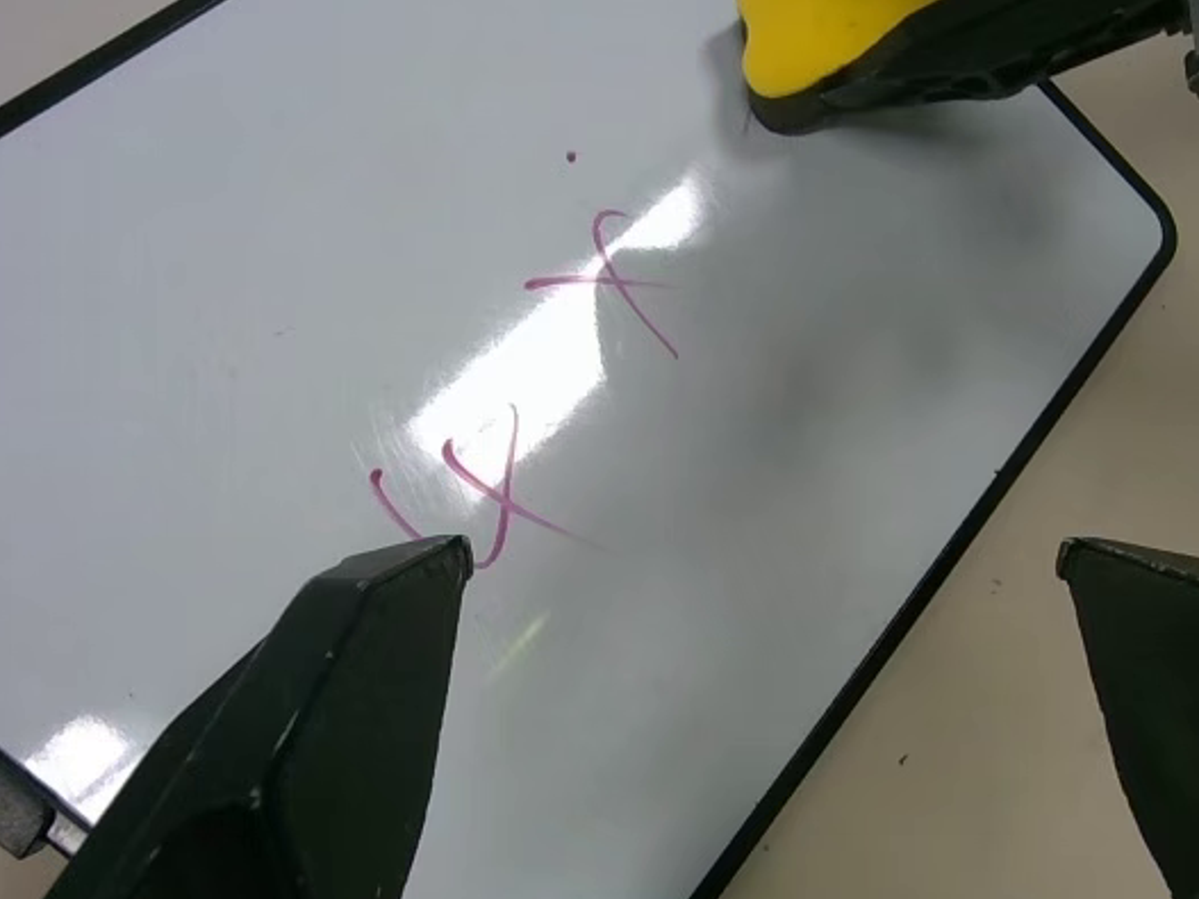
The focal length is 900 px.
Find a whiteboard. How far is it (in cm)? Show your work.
Position in the image: (431, 242)
Edge pixels: (82, 91), (854, 672)
Apparent size = √((854 − 82)² + (672 − 91)²) = 966 px
Physical size ≈ 20.3 cm
Distance from the camera = focal length × physical size / apparent size = 900 × 20.3 / 966 = 18.9 cm
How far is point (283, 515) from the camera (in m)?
0.17
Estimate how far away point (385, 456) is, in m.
0.18
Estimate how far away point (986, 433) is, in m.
0.23
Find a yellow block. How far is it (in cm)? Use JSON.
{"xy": [815, 10], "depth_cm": 19.9}
